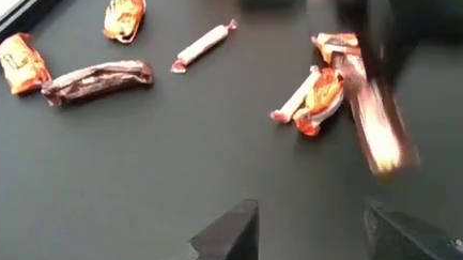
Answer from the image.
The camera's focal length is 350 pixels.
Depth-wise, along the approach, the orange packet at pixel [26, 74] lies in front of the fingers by 24 cm.
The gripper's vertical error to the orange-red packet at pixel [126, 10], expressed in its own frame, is 8 cm up.
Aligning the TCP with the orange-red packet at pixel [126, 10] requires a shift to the left.
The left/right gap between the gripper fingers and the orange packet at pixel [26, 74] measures 25 cm left.
